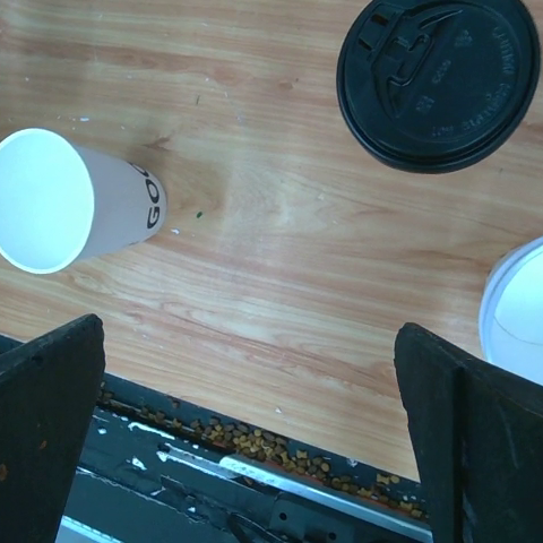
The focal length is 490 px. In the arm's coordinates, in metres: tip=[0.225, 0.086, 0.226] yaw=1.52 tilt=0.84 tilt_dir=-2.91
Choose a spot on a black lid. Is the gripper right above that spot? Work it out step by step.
Black lid: pixel (437, 76)
Where the gripper would land: (349, 269)
Gap right in the picture ≈ 0.055 m
Gap up in the picture ≈ 0.097 m
Picture right, in the arm's axes = (cos(yaw), sin(yaw)) = (cos(1.52), sin(1.52)) = (0.051, 0.999)
Picture up, in the arm's axes = (-sin(yaw), cos(yaw)) = (-0.999, 0.051)
Move = gap right * picture right + gap up * picture up = 0.055 * (0.051, 0.999) + 0.097 * (-0.999, 0.051) = (-0.094, 0.060) m
Goal = tip + move = (0.225, 0.086) + (-0.094, 0.060) = (0.131, 0.146) m
Length of the move = sqrt((-0.094)^2 + 0.060^2) = 0.112 m
Lined up (within 0.02 m)? 0.112 >= 0.02, so no
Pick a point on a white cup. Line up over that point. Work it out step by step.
White cup: pixel (70, 203)
Where the gripper would land: (349, 269)
Gap right in the picture ≈ -0.156 m
Gap up in the picture ≈ 0.046 m
Picture right, in the arm's axes = (cos(yaw), sin(yaw)) = (cos(1.52), sin(1.52)) = (0.051, 0.999)
Picture up, in the arm's axes = (-sin(yaw), cos(yaw)) = (-0.999, 0.051)
Move = gap right * picture right + gap up * picture up = -0.156 * (0.051, 0.999) + 0.046 * (-0.999, 0.051) = (-0.054, -0.153) m
Goal = tip + move = (0.225, 0.086) + (-0.054, -0.153) = (0.171, -0.067) m
Length of the move = sqrt((-0.054)^2 + (-0.153)^2) = 0.162 m
Lined up before moving (within 0.02 m)? 0.162 >= 0.02, so no
